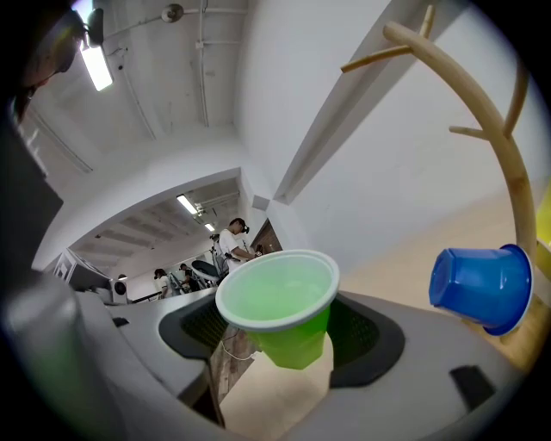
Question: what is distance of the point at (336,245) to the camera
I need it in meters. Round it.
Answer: Approximately 1.08 m.

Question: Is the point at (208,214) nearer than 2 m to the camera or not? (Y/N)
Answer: N

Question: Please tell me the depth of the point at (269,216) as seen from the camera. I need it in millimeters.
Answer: Close to 1843 mm.

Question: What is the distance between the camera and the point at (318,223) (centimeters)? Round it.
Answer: Depth: 121 cm.

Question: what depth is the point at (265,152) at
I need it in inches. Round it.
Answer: Maybe 51 in.

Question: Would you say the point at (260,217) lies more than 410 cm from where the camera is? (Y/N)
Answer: N

